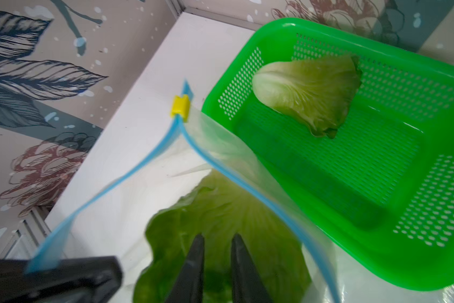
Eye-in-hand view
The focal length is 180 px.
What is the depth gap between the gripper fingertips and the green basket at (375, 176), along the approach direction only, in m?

0.19 metres

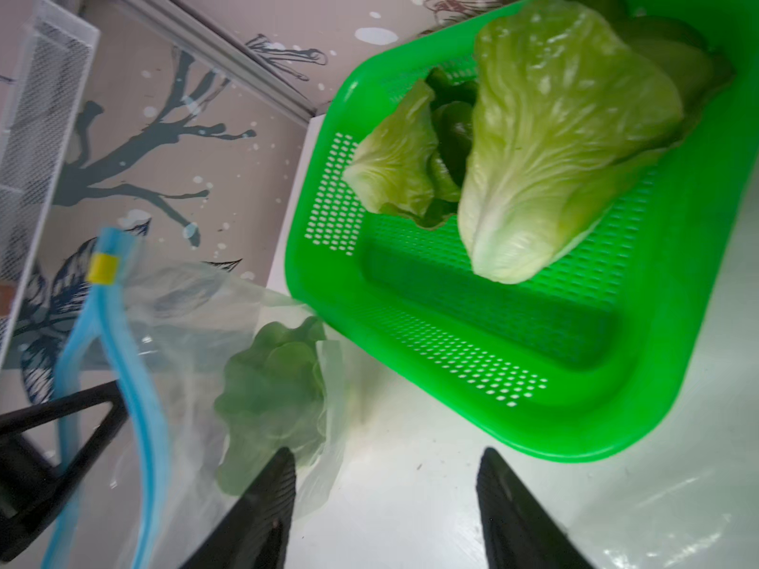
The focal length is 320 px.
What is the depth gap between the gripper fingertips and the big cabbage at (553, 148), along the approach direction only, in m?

0.12 metres

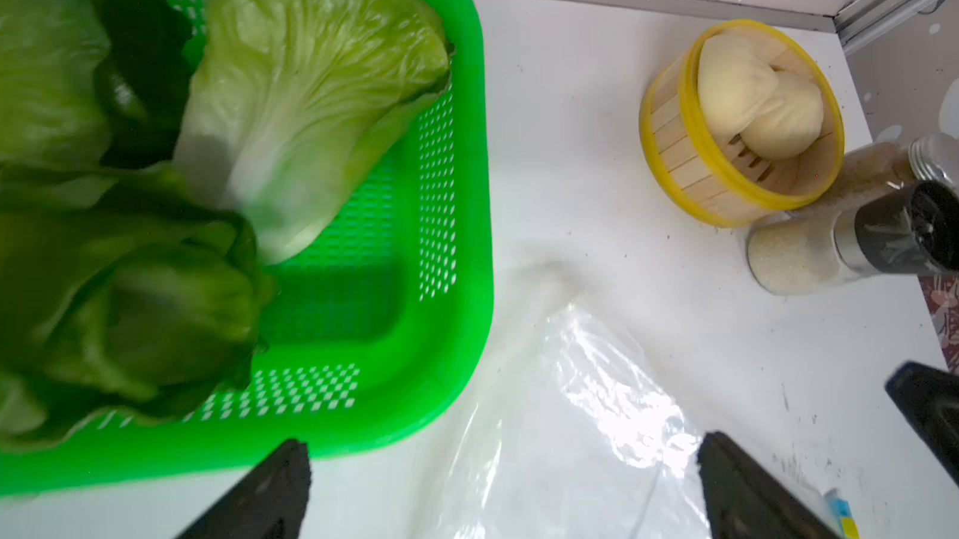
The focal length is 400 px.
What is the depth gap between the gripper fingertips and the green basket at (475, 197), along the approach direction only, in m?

0.14 metres

